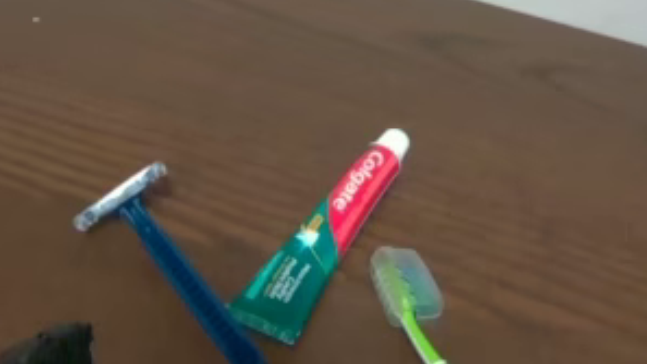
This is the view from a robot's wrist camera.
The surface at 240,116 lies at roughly 41.7 cm from the camera.
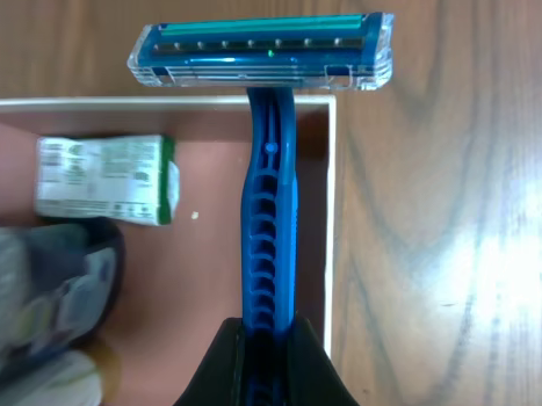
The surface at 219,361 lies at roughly 7.0 cm from the camera.
